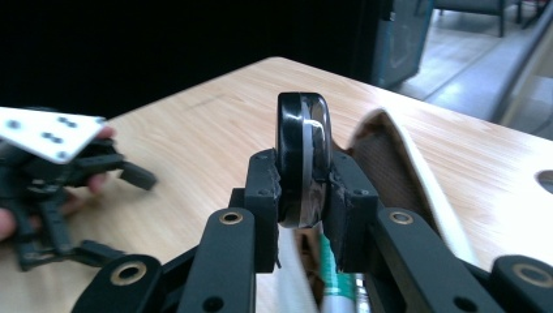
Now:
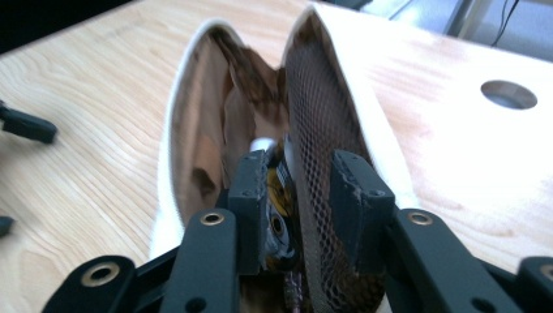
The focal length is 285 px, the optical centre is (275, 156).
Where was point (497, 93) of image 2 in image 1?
[550, 181]
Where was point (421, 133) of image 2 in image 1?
[479, 216]
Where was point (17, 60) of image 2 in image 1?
[125, 121]
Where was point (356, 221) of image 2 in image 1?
on the gripper
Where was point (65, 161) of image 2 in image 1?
[162, 209]
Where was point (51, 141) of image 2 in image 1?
[152, 191]
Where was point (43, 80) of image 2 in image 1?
[145, 139]
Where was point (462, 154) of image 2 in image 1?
[520, 240]
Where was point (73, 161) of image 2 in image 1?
[168, 210]
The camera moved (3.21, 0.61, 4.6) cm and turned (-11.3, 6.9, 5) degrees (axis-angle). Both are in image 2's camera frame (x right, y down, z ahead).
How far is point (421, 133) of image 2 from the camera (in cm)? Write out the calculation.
In image 1: (479, 216)
Lens distortion: small
Without the rotation = (479, 216) rotated by (11.3, -6.9, -5) degrees = (430, 142)
Shift in x = 430 − 421 = 9 px, too small to triangulate
Estimated depth ≈ 25.8 cm
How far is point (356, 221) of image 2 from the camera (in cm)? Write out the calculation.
In image 1: it moves with the camera, so can't triangulate
Estimated depth ≈ 7.7 cm
